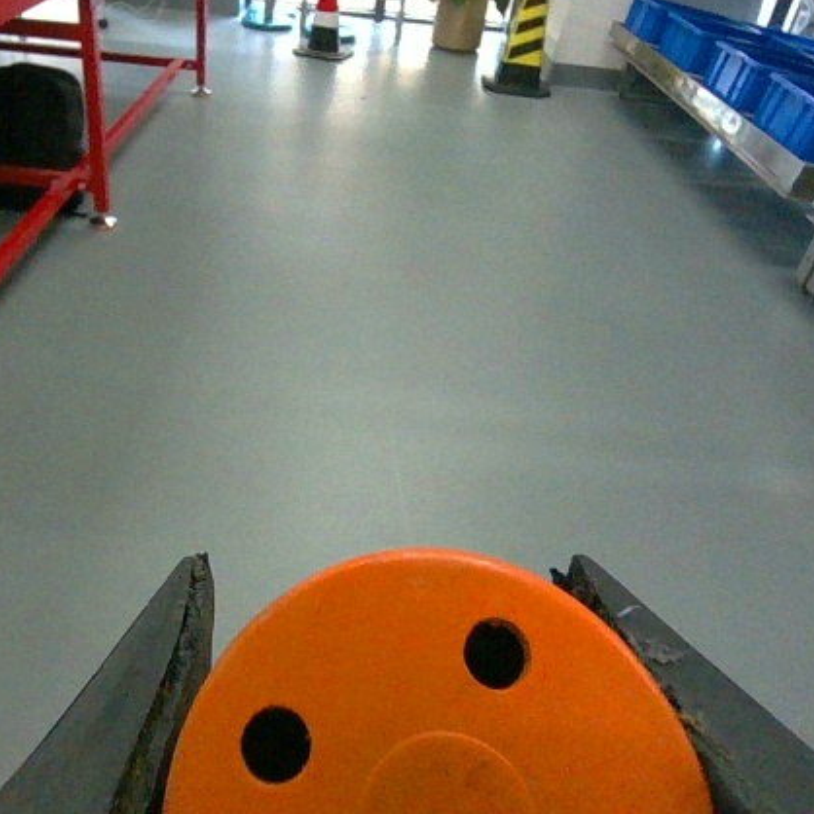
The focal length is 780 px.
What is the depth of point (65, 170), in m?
2.404
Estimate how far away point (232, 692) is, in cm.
7.0
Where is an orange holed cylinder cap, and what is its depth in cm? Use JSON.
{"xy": [411, 682], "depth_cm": 6.5}
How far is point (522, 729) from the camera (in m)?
0.065
